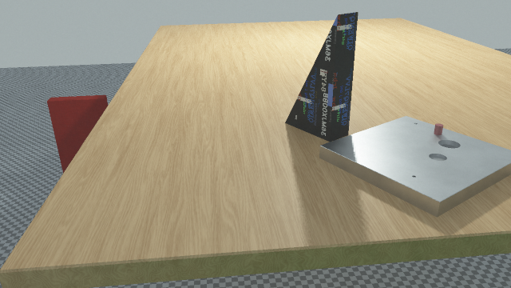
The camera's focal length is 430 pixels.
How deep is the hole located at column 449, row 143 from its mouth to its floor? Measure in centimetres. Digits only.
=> 0.7
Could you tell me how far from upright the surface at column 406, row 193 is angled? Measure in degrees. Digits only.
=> 0
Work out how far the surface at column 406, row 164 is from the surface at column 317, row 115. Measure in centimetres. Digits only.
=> 17.2
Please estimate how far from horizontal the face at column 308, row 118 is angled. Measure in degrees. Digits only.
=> 90
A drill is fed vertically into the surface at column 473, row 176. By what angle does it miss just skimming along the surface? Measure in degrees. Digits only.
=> 90
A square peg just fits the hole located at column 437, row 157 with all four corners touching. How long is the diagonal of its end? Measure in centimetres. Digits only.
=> 2.2
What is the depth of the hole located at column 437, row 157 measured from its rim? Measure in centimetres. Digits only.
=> 0.4
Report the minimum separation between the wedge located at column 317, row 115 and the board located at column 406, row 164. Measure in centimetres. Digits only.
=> 3.1
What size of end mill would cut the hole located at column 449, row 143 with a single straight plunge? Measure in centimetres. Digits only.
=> 2.9
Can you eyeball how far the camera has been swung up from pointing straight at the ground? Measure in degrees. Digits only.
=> 66
